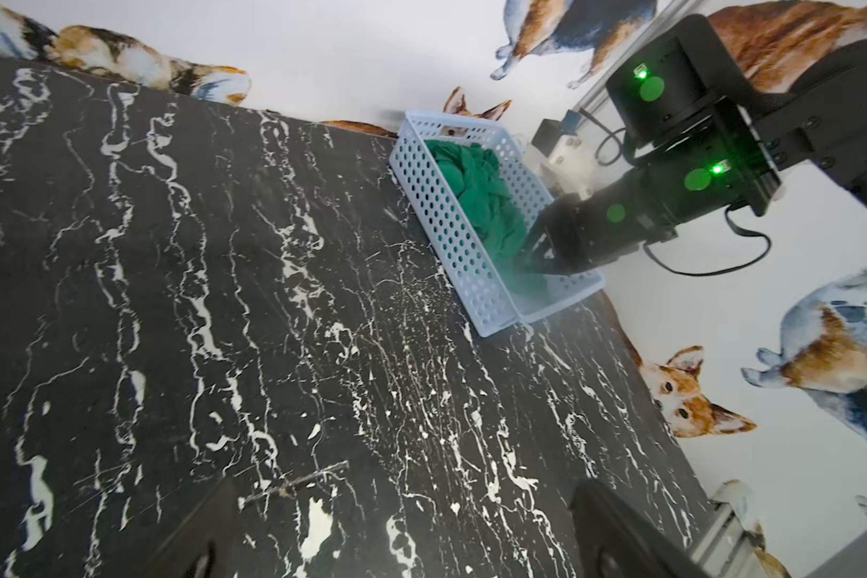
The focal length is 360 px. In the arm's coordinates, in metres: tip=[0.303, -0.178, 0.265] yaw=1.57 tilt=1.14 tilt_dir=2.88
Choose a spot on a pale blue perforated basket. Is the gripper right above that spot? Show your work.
Pale blue perforated basket: at (497, 306)
Spot straight below the gripper: (250, 536)
Gap right in the picture ≈ 0.239 m
Gap up in the picture ≈ 0.238 m
Picture right, in the arm's axes = (cos(yaw), sin(yaw)) = (cos(1.57), sin(1.57)) = (0.001, 1.000)
Picture up, in the arm's axes = (-sin(yaw), cos(yaw)) = (-1.000, 0.001)
Move = gap right × picture right + gap up × picture up = 0.239 × (0.001, 1.000) + 0.238 × (-1.000, 0.001) = (-0.238, 0.239) m
Target = tip + move = (0.303, -0.178) + (-0.238, 0.239) = (0.065, 0.061) m
Length of the move = √((-0.238)² + 0.239²) = 0.337 m
Lined up (within 0.02 m)? 0.337 ≥ 0.02, so no
